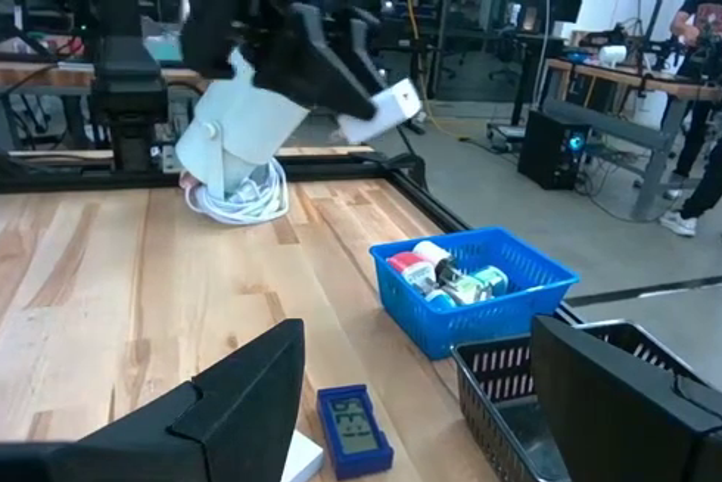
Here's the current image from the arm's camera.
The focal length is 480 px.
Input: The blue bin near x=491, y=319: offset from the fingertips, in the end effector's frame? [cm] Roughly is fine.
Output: 7 right, 12 down, 25 forward
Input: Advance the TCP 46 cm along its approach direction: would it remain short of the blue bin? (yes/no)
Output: No
